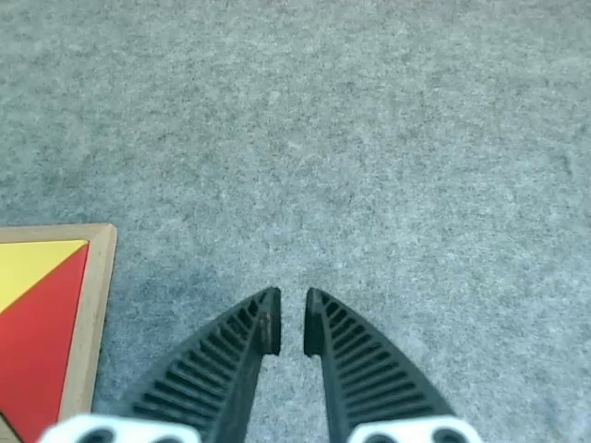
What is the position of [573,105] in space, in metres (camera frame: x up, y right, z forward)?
(0.071, 0.164, 0.255)

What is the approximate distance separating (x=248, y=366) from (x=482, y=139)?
0.203m

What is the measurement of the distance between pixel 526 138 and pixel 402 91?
0.078m

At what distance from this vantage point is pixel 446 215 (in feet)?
0.733

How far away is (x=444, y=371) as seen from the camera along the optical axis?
18.9 cm

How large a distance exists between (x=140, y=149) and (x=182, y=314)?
3.96 inches

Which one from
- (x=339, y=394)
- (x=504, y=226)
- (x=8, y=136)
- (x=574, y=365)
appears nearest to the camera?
(x=339, y=394)

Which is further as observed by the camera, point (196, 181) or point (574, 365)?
point (196, 181)

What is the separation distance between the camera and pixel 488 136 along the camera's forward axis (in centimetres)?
24.6

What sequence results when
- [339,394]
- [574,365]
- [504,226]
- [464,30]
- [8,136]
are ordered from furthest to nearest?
1. [464,30]
2. [8,136]
3. [504,226]
4. [574,365]
5. [339,394]

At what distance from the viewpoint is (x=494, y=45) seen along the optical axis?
10.91 inches

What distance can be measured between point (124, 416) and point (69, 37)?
0.283 m

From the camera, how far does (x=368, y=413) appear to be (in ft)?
0.267

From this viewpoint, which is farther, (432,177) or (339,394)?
(432,177)

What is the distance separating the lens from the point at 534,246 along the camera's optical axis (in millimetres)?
216

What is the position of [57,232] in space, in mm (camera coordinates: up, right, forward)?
(-5, -124, 208)

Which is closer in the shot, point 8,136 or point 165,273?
point 165,273

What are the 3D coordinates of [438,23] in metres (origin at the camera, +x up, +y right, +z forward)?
(0.136, 0.090, 0.286)

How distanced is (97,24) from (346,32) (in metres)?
0.169

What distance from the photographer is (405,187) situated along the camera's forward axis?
0.231m

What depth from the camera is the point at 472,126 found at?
24.8cm

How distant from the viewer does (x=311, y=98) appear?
0.844 ft

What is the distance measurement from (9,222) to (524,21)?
0.343 meters
